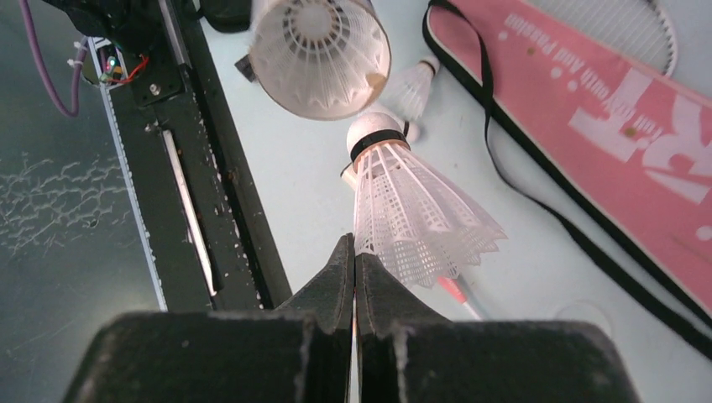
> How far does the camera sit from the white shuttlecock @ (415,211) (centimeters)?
14.1
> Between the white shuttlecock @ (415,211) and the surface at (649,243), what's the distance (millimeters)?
406
